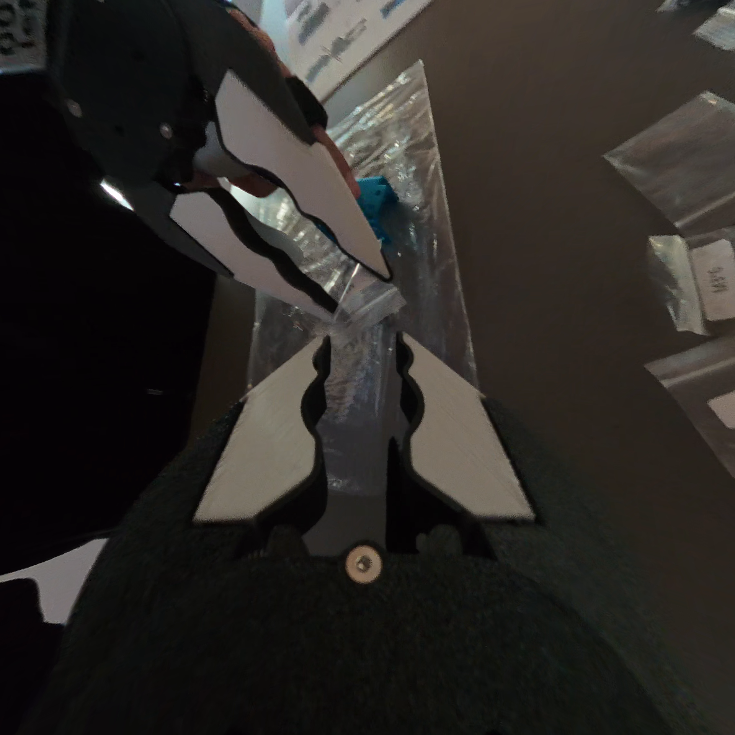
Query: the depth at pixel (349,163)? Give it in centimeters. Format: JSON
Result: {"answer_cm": 25.5}
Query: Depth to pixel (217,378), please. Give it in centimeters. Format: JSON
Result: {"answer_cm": 27.7}
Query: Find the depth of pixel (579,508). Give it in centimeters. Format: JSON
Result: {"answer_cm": 6.4}
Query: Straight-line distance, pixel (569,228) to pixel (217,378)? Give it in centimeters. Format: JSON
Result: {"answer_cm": 27.6}
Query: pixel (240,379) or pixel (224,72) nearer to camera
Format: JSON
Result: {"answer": "pixel (224,72)"}
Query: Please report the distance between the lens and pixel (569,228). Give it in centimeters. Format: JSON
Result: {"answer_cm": 14.9}
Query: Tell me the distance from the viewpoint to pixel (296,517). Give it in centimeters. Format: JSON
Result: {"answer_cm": 7.0}
